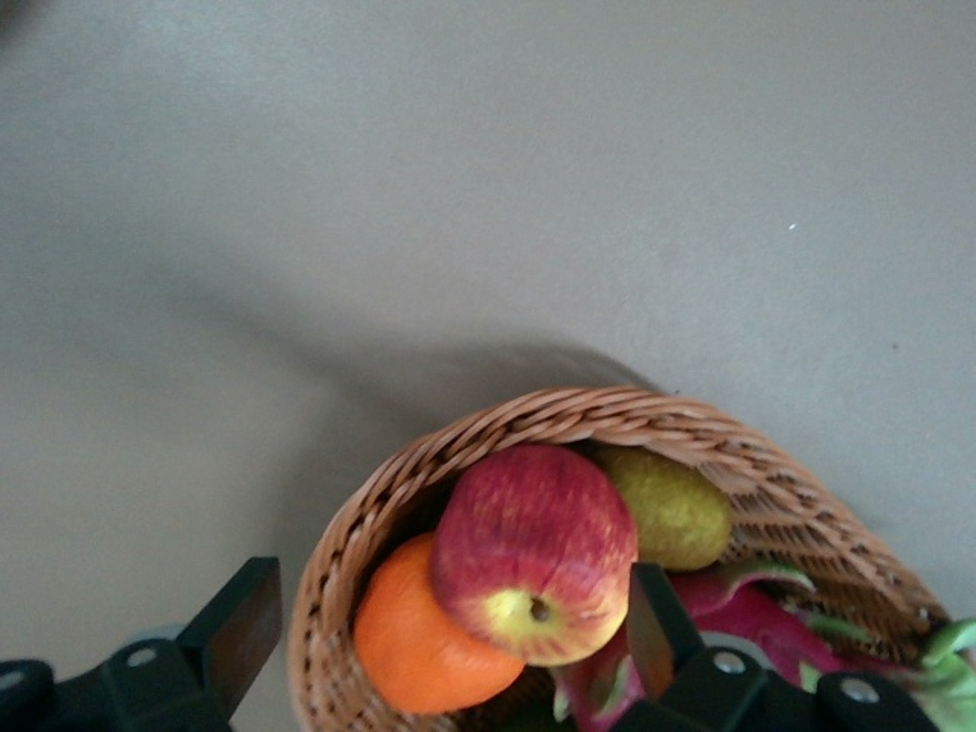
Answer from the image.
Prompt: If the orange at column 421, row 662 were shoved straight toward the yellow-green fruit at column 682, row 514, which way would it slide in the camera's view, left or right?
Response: right

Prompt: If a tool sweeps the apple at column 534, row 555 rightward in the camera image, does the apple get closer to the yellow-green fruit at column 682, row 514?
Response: yes

